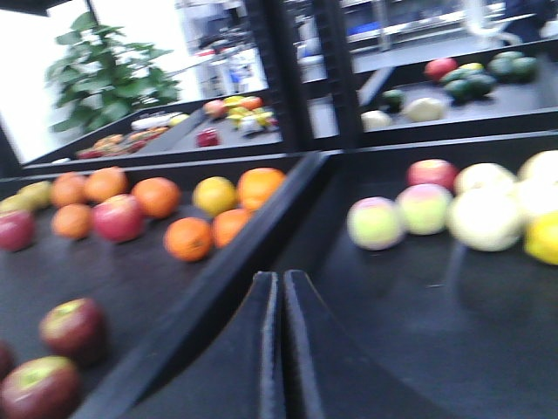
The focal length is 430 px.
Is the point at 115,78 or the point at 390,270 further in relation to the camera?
the point at 115,78

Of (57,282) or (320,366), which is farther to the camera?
(57,282)

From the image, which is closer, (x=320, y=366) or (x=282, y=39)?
(x=320, y=366)

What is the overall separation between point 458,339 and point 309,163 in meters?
0.471

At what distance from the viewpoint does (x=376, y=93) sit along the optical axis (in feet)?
4.194

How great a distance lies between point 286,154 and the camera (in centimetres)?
95.5

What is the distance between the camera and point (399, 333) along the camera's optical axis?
1.588 feet

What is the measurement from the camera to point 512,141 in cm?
73.5

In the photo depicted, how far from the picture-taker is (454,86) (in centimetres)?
120.1

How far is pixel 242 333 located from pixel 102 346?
53.3cm

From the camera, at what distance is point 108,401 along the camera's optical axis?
394mm

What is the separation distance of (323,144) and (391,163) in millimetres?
196

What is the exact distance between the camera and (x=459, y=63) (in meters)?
1.447

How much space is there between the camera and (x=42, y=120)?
2930 mm

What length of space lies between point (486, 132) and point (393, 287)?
45.0 centimetres

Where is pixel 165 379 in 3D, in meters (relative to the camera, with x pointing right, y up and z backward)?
(-0.108, -0.177, -0.419)

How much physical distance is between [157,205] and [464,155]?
61.2cm

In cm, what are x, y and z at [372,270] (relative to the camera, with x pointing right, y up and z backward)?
(13.4, -10.5, -60.7)

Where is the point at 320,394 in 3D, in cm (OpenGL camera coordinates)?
(0.6, -2.9, -6.4)

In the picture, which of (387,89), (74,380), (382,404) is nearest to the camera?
(382,404)

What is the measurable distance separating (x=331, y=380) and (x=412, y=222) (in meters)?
0.603

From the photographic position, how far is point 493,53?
4.619 feet

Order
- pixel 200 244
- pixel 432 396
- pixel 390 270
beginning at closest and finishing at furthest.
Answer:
pixel 432 396 < pixel 390 270 < pixel 200 244
